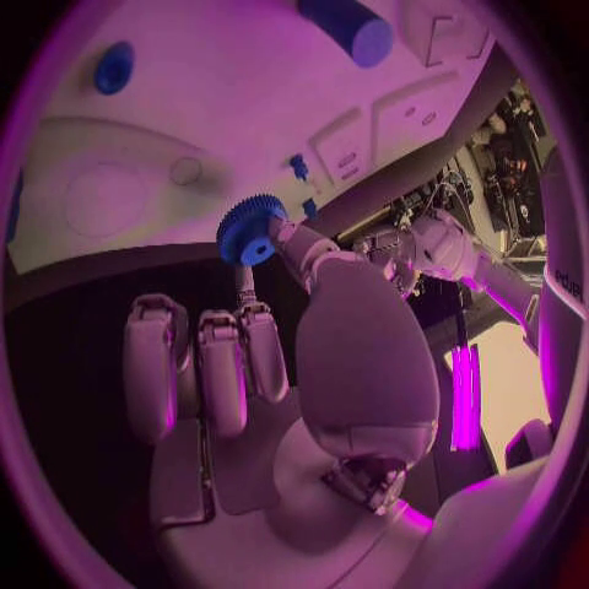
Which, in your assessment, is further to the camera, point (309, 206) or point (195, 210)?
point (309, 206)

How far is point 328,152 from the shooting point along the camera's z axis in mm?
143

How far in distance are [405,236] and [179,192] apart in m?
0.307

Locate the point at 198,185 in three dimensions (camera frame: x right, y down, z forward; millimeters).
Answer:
(-76, -72, 113)

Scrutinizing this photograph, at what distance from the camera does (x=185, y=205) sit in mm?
124

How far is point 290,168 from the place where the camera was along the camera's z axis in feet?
0.507

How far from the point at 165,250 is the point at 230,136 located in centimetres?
16.6

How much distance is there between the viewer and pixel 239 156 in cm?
11.0

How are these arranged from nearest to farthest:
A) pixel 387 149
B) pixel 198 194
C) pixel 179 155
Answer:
pixel 179 155 < pixel 198 194 < pixel 387 149

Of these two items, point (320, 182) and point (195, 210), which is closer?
point (195, 210)

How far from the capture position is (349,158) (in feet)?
0.547

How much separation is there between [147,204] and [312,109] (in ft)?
0.453

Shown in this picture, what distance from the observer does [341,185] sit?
236 millimetres

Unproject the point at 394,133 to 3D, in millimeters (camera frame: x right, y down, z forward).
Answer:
(124, -154, 137)

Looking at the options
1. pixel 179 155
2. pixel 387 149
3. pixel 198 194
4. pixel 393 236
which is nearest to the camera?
pixel 179 155

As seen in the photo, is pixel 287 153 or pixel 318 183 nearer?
pixel 287 153

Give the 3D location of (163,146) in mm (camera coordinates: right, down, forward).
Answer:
(-76, -71, 67)

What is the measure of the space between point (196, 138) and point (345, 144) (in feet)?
0.453

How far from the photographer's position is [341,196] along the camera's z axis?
11.63 inches

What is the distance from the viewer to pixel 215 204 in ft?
0.483

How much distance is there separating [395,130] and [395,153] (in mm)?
71

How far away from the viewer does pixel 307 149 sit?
0.136 metres

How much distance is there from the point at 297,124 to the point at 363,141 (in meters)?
0.091
